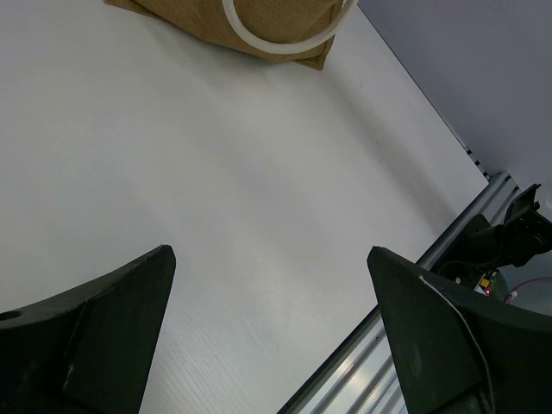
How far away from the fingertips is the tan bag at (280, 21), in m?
0.416 m
